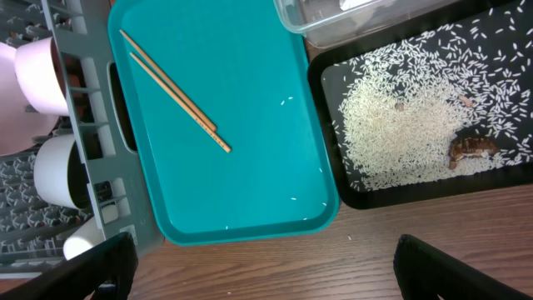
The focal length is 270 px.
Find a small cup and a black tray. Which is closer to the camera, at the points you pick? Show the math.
Small cup: at (60, 174), depth: about 35.2 cm
Black tray: at (510, 176), depth: about 27.9 cm
Comparison: 27.9 < 35.2
Closer: black tray
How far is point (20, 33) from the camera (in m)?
0.446
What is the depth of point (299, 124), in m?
0.360
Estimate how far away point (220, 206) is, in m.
0.418
